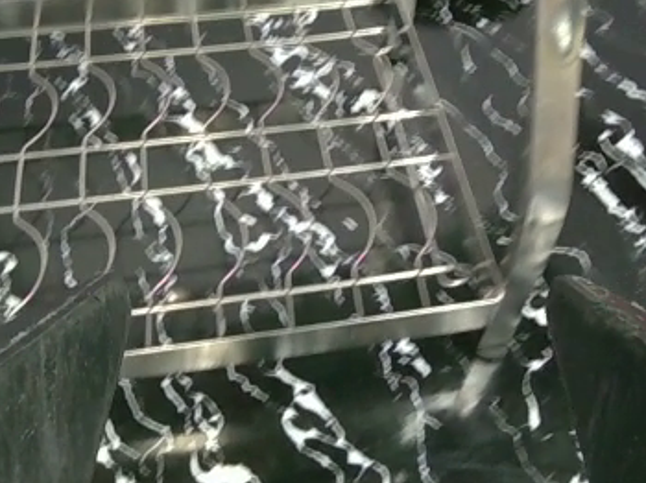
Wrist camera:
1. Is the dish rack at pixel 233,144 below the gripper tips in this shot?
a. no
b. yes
a. no
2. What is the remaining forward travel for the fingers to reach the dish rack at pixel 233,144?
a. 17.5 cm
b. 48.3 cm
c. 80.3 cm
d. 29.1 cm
d. 29.1 cm
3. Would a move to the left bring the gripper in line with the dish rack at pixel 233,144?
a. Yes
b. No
a. Yes
